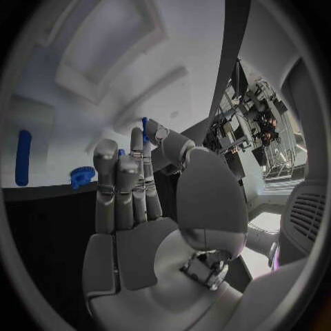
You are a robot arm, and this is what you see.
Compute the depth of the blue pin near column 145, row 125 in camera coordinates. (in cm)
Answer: The depth is 11.6 cm.
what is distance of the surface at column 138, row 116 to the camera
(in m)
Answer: Its depth is about 0.116 m.
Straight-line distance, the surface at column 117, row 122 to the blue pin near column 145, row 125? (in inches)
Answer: Around 1.5 in.
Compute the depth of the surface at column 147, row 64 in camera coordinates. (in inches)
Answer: Around 2.5 in.
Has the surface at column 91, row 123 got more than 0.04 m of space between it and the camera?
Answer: yes
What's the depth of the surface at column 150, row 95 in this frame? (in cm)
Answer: The depth is 9.2 cm.
